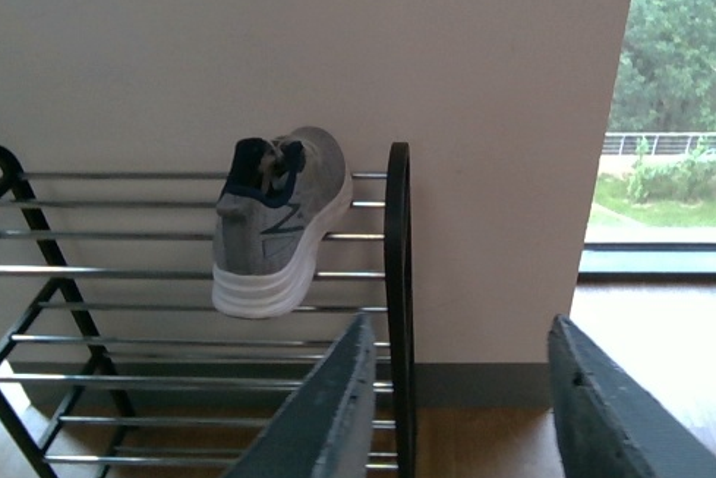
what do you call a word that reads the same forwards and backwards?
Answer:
It's called a palindrome.
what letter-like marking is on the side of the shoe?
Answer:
A dark letter N
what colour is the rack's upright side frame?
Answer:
Black
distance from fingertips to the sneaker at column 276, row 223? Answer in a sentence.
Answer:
The sneaker at column 276, row 223 lies roughly 15.3 inches from the fingertips.
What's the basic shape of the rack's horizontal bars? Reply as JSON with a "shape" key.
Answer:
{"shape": "long thin rods"}
